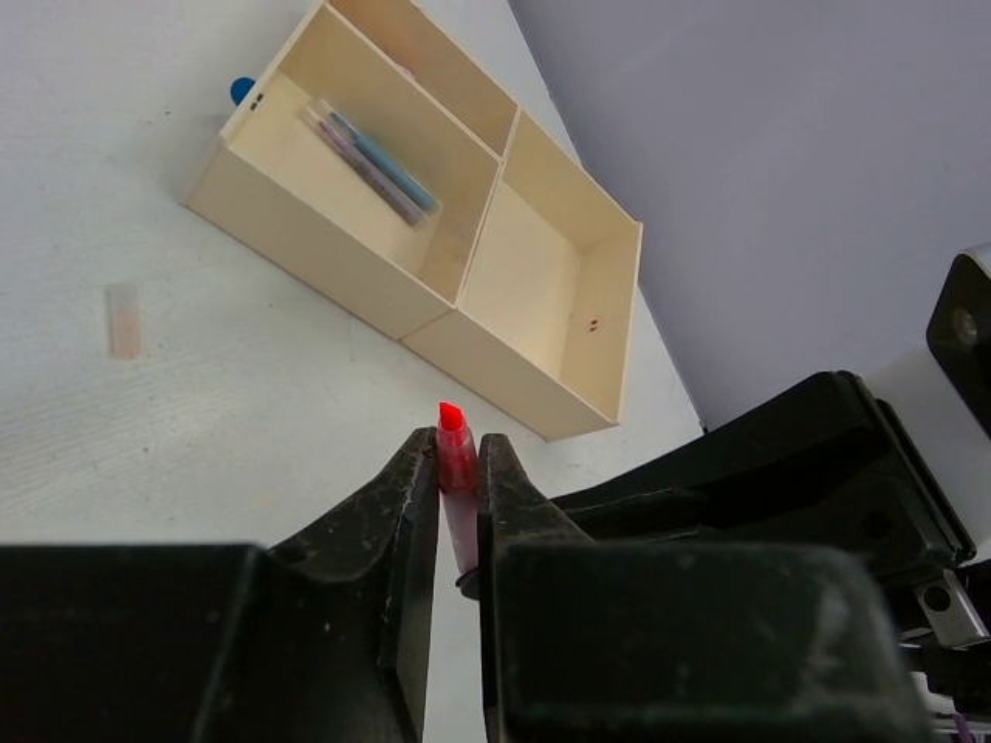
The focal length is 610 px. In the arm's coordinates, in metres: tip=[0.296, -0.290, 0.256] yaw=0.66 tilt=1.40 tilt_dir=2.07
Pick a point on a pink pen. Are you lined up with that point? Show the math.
Pink pen: pixel (456, 445)
Spot straight below the gripper: (165, 558)
Gap right in the image ≈ -0.012 m (measured in the arm's xy plane; from this camera angle, the point appears right of the landing spot)
Gap up in the image ≈ -0.006 m (measured in the arm's xy plane; from this camera angle, the point appears above the landing spot)
Image right, in the arm's axes = (cos(yaw), sin(yaw)) = (cos(0.66), sin(0.66)) = (0.790, 0.613)
Image up, in the arm's axes = (-sin(yaw), cos(yaw)) = (-0.613, 0.790)
Move = gap right × image right + gap up × image up = -0.012 × (0.790, 0.613) + (-0.006) × (-0.613, 0.790) = (-0.006, -0.012) m
New position = tip + move = (0.296, -0.290) + (-0.006, -0.012) = (0.290, -0.302) m
Distance to move = √((-0.006)² + (-0.012)²) = 0.013 m
Lined up (within 0.02 m)? 0.013 < 0.02, so yes
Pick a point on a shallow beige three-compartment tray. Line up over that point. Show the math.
Shallow beige three-compartment tray: pixel (511, 290)
Spot straight below the gripper: (165, 558)
Gap right in the image ≈ 0.231 m
Gap up in the image ≈ 0.255 m
Image right, in the arm's axes = (cos(yaw), sin(yaw)) = (cos(0.66), sin(0.66)) = (0.790, 0.613)
Image up, in the arm's axes = (-sin(yaw), cos(yaw)) = (-0.613, 0.790)
Move = gap right × image right + gap up × image up = 0.231 × (0.790, 0.613) + 0.255 × (-0.613, 0.790) = (0.026, 0.343) m
New position = tip + move = (0.296, -0.290) + (0.026, 0.343) = (0.322, 0.053) m
Distance to move = √(0.026² + 0.343²) = 0.344 m
Lined up before moving (within 0.02 m)? 0.344 ≥ 0.02, so no
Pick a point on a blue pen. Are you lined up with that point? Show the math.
Blue pen: pixel (369, 147)
Spot straight below the gripper: (165, 558)
Gap right in the image ≈ 0.072 m
Gap up in the image ≈ 0.309 m
Image right, in the arm's axes = (cos(yaw), sin(yaw)) = (cos(0.66), sin(0.66)) = (0.790, 0.613)
Image up, in the arm's axes = (-sin(yaw), cos(yaw)) = (-0.613, 0.790)
Move = gap right × image right + gap up × image up = 0.072 × (0.790, 0.613) + 0.309 × (-0.613, 0.790) = (-0.133, 0.288) m
New position = tip + move = (0.296, -0.290) + (-0.133, 0.288) = (0.163, -0.002) m
Distance to move = √((-0.133)² + 0.288²) = 0.317 m
Lined up (within 0.02 m)? 0.317 ≥ 0.02, so no
